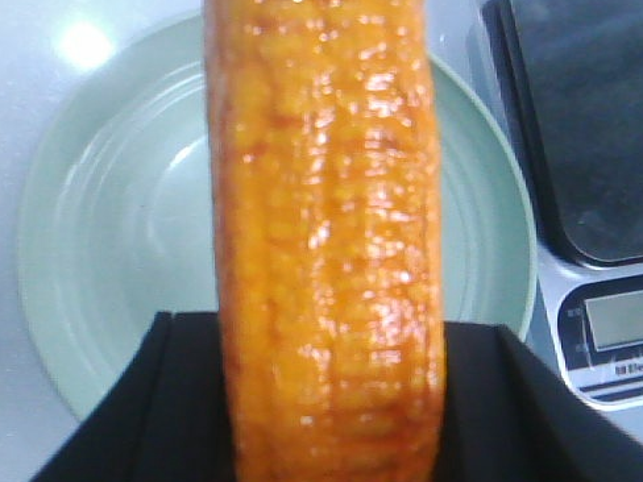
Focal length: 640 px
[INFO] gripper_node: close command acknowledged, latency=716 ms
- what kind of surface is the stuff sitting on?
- It's a plain, light grey tabletop.
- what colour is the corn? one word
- Orange
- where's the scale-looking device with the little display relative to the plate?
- It's next to the plate, on the right.
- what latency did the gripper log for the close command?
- 716 ms
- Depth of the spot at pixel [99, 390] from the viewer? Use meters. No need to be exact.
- around 0.24 m
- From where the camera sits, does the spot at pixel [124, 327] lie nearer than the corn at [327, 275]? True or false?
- false
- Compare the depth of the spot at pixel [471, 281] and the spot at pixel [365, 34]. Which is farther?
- the spot at pixel [471, 281]
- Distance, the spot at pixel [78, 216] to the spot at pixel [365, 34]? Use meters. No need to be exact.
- around 0.19 m
